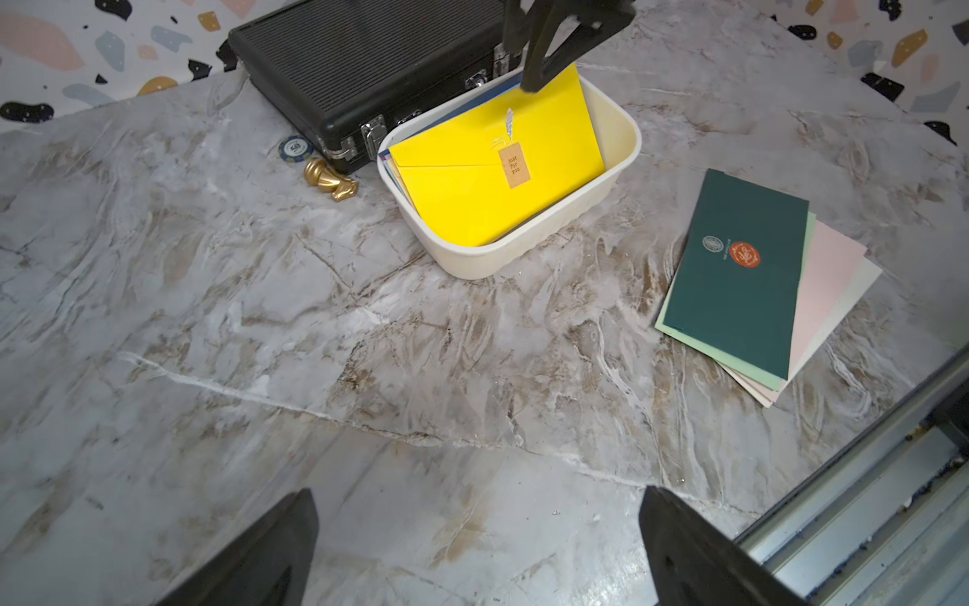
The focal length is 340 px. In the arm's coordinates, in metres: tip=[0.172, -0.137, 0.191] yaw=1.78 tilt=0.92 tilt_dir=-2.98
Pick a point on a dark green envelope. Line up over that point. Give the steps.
Dark green envelope: at (735, 273)
Spot straight below the gripper: (465, 498)
Error right in the image ~ 0.269 m
Error up in the image ~ 0.187 m
Image right, in the arm's axes = (cos(yaw), sin(yaw)) = (cos(1.78), sin(1.78)) = (-0.208, 0.978)
Image up, in the arm's axes = (-sin(yaw), cos(yaw)) = (-0.978, -0.208)
Move = error right * image right + error up * image up = 0.269 * (-0.208, 0.978) + 0.187 * (-0.978, -0.208) = (-0.239, 0.224) m
New position = tip + move = (0.172, -0.137) + (-0.239, 0.224) = (-0.067, 0.087) m
Length of the move = sqrt((-0.239)**2 + 0.224**2) = 0.328 m
Already lined up (within 0.02 m)? 0.328 >= 0.02, so no
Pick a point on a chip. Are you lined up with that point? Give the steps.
Chip: at (297, 148)
Spot straight below the gripper: (465, 498)
Error right in the image ~ -0.200 m
Error up in the image ~ 0.342 m
Image right, in the arm's axes = (cos(yaw), sin(yaw)) = (cos(1.78), sin(1.78)) = (-0.208, 0.978)
Image up, in the arm's axes = (-sin(yaw), cos(yaw)) = (-0.978, -0.208)
Move = error right * image right + error up * image up = -0.200 * (-0.208, 0.978) + 0.342 * (-0.978, -0.208) = (-0.293, -0.267) m
New position = tip + move = (0.172, -0.137) + (-0.293, -0.267) = (-0.121, -0.404) m
Length of the move = sqrt((-0.293)**2 + (-0.267)**2) = 0.396 m
Lined up (within 0.02 m)? 0.396 >= 0.02, so no
